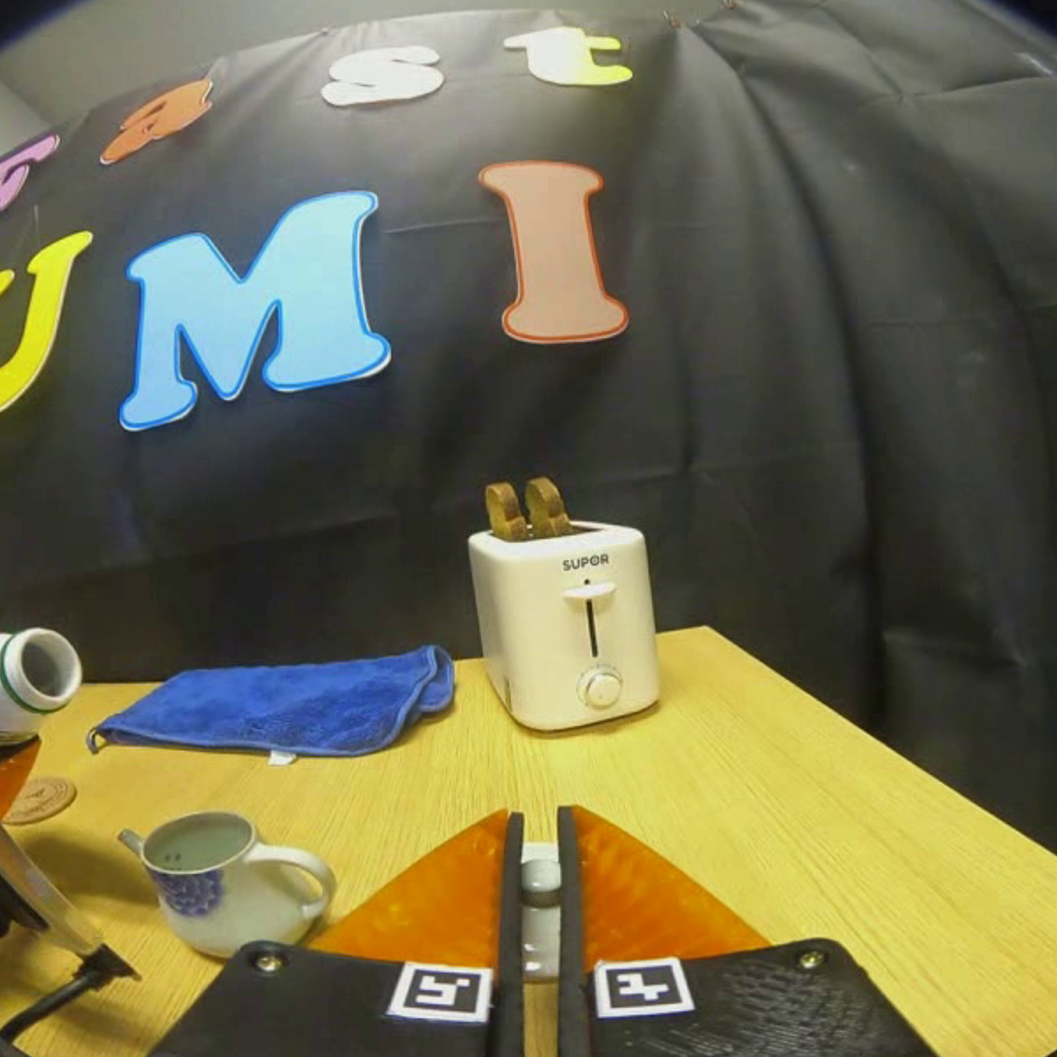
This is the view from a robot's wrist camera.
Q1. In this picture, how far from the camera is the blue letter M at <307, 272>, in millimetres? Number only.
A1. 573

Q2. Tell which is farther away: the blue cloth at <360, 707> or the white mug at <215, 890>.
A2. blue cloth

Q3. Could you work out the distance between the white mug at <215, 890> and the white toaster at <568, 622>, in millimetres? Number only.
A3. 318

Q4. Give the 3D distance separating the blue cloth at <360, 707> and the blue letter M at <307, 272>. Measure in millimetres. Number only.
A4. 583

